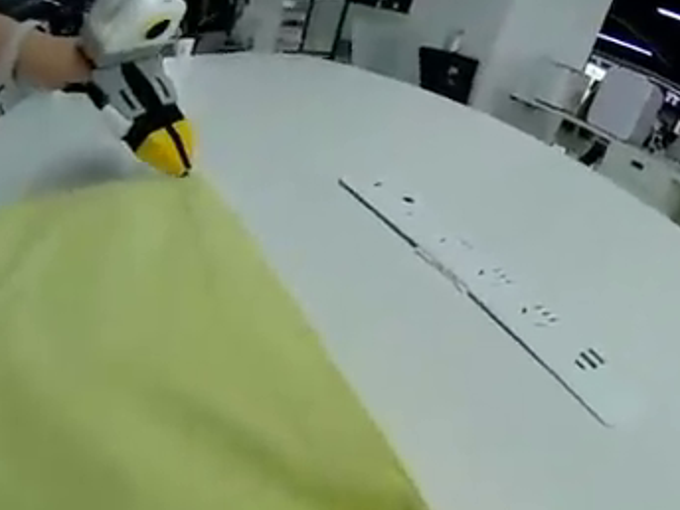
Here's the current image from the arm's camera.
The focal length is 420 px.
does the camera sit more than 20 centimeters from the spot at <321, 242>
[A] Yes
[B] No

A

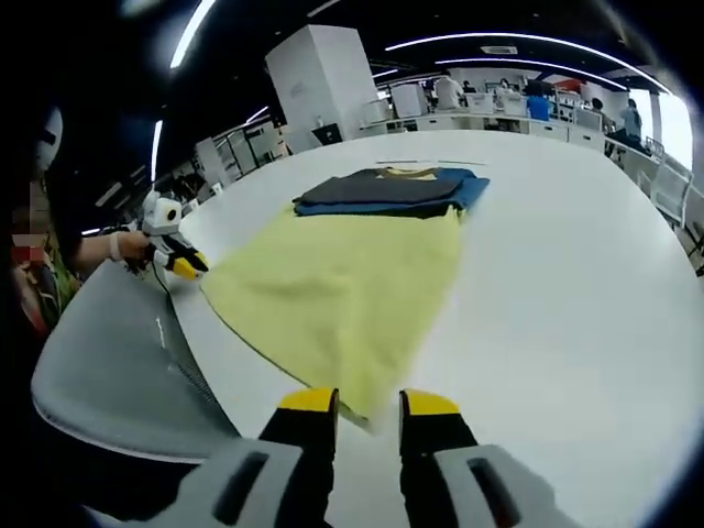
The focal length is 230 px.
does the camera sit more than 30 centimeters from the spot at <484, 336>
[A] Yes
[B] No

B

